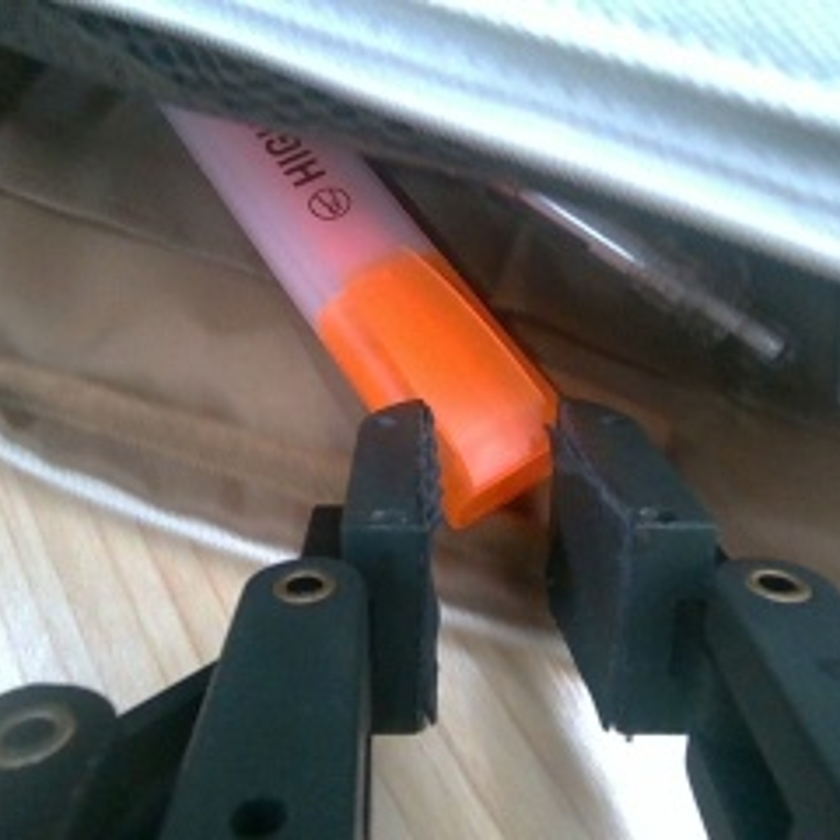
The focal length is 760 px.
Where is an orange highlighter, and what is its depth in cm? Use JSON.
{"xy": [418, 344], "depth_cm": 10.2}
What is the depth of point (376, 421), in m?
0.094
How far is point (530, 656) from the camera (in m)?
0.119
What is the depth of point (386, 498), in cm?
7.5
